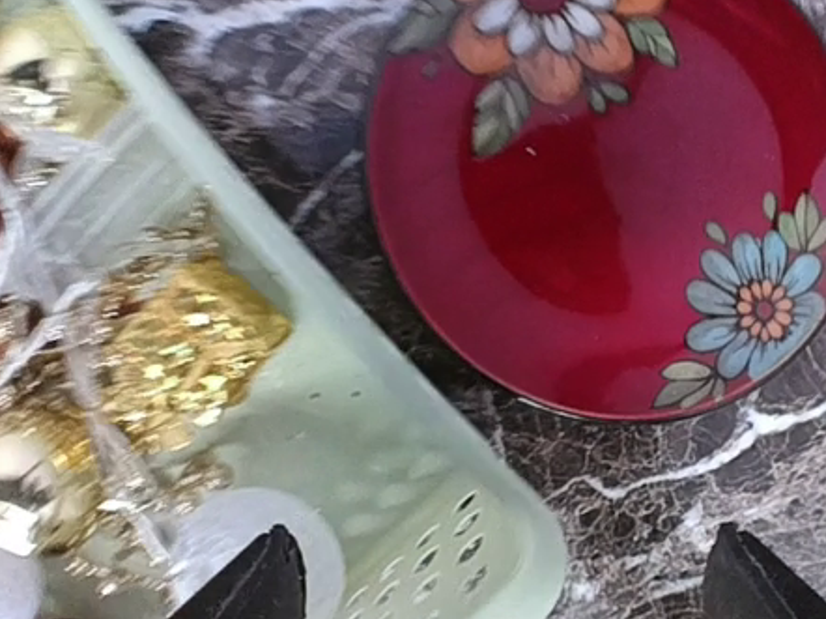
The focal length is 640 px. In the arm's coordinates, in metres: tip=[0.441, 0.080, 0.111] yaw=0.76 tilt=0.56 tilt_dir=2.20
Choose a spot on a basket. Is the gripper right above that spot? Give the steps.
Basket: at (484, 590)
Going straight down, the gripper lands at: (498, 535)
Gap right in the image ≈ -0.003 m
Gap up in the image ≈ -0.013 m
Image right, in the arm's axes = (cos(yaw), sin(yaw)) = (cos(0.76), sin(0.76)) = (0.725, 0.689)
Image up, in the arm's axes = (-sin(yaw), cos(yaw)) = (-0.689, 0.725)
Move = gap right × image right + gap up × image up = -0.003 × (0.725, 0.689) + (-0.013) × (-0.689, 0.725) = (0.007, -0.011) m
Target = tip + move = (0.441, 0.080) + (0.007, -0.011) = (0.448, 0.069) m
Distance to move = √(0.007² + (-0.011)²) = 0.013 m
Lined up (within 0.02 m)? 0.013 < 0.02, so yes
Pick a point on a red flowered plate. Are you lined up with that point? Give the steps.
Red flowered plate: at (617, 169)
Going straight down, the gripper lands at: (498, 535)
Gap right in the image ≈ 0.042 m
Gap up in the image ≈ 0.086 m
Image right, in the arm's axes = (cos(yaw), sin(yaw)) = (cos(0.76), sin(0.76)) = (0.725, 0.689)
Image up, in the arm's axes = (-sin(yaw), cos(yaw)) = (-0.689, 0.725)
Move = gap right × image right + gap up × image up = 0.042 × (0.725, 0.689) + 0.086 × (-0.689, 0.725) = (-0.029, 0.091) m
Target = tip + move = (0.441, 0.080) + (-0.029, 0.091) = (0.412, 0.171) m
Distance to move = √((-0.029)² + 0.091²) = 0.096 m
Lined up (within 0.02 m)? 0.096 ≥ 0.02, so no
